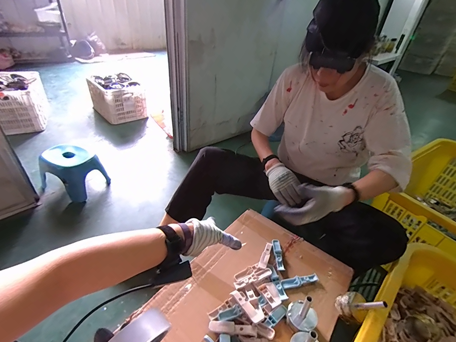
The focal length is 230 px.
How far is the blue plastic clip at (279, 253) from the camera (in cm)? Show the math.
Edge pixels: (275, 239), (280, 271)
True span: about 8.7 cm
Apparent span = sqrt((280 - 275)^2 + (271 - 239)^2) = 32 px
Distance = focal length * true span / apparent span = 230 * 8.7 / 32 = 62.5 cm
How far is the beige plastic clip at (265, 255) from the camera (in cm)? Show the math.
Edge pixels: (270, 243), (261, 268)
True span: about 7.1 cm
Apparent span = sqrt((270 - 261)^2 + (268 - 243)^2) = 27 px
Distance = focal length * true span / apparent span = 230 * 7.1 / 27 = 60.5 cm
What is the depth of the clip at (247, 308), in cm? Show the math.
Edge pixels: (235, 290), (261, 322)
True span: about 9.0 cm
Apparent span = sqrt((261 - 235)^2 + (322 - 290)^2) = 41 px
Distance = focal length * true span / apparent span = 230 * 9.0 / 41 = 50.5 cm
